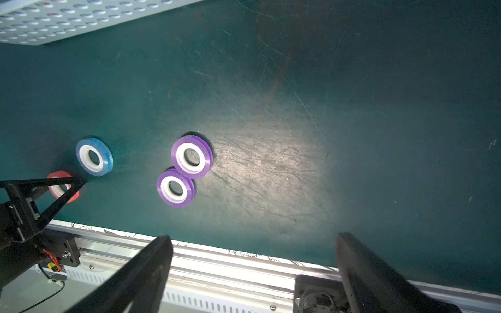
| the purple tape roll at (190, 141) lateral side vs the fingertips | Left |
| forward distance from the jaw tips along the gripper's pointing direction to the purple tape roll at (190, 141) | 5.3 inches |
